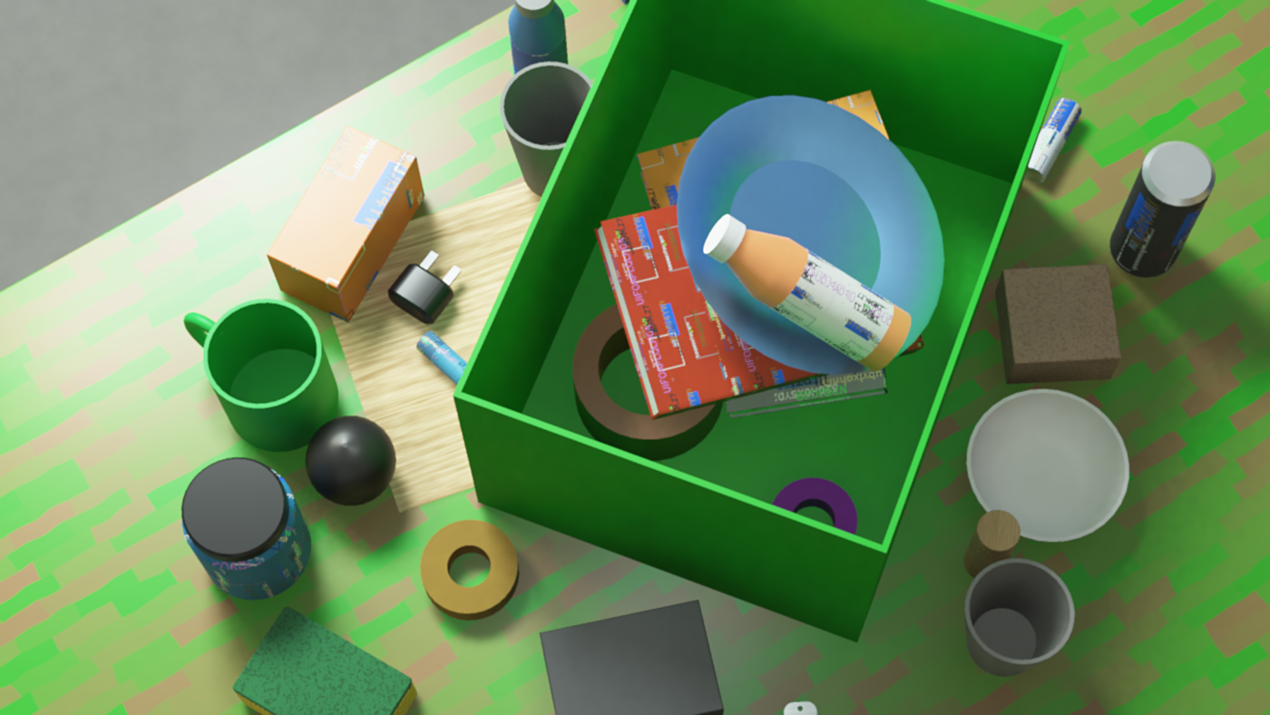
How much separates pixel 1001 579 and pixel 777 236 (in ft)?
0.988

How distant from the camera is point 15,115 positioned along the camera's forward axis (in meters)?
2.703

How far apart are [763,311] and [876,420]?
19.2 centimetres

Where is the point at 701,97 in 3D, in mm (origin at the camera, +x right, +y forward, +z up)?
(54, 1774, 209)

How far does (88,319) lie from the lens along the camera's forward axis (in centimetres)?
170.9

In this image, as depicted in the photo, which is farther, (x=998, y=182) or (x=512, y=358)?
(x=998, y=182)

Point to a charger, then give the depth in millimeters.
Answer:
[423, 290], 1687 millimeters

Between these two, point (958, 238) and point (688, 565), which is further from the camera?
point (958, 238)

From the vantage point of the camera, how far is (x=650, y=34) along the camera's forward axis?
64.99 inches

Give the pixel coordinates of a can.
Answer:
(1162, 209)

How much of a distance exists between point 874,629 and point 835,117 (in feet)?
1.224

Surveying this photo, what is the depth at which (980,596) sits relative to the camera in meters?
1.570

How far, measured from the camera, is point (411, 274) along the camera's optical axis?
169.2cm

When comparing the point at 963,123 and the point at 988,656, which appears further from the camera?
the point at 963,123

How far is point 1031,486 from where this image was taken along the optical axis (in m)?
1.645

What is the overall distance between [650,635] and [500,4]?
4.537 feet

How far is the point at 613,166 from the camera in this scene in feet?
5.536

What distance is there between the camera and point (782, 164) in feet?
5.150

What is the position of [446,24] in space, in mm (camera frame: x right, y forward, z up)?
(-235, 2745, 414)
